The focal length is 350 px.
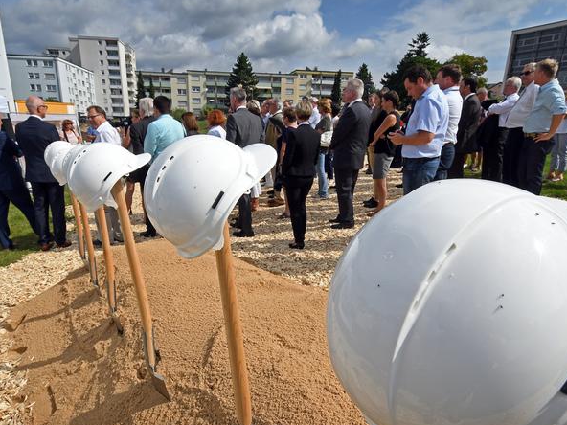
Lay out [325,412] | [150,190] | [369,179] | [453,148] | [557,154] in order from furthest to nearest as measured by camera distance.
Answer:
[369,179], [557,154], [453,148], [325,412], [150,190]

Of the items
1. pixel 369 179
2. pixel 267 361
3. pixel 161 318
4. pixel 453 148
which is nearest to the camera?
pixel 267 361

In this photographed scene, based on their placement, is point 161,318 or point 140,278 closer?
point 140,278

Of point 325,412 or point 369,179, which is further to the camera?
point 369,179

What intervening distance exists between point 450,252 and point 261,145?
1.43 m

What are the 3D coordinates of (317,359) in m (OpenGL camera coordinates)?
(0.24, -1.08, -2.58)

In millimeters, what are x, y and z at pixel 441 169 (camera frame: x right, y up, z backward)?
(2576, 703, -5819)

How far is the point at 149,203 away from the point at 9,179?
6.10 m

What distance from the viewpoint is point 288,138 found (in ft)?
17.0

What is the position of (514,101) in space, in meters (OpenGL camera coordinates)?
(4.15, 1.99, -6.42)

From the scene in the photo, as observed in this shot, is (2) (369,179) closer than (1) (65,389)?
No

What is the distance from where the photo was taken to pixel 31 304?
4.33 meters

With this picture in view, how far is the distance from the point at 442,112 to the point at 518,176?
2.13m

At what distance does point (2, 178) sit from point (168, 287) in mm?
4467

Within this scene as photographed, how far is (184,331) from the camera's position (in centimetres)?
301

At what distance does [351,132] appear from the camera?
5661mm

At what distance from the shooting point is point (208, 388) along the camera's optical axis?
7.76 ft

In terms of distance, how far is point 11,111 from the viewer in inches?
449

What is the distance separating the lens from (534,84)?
17.4 ft

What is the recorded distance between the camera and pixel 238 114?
6243 mm

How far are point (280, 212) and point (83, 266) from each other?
13.4ft

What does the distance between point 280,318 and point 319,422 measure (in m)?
1.17

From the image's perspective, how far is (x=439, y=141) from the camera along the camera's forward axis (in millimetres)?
4575
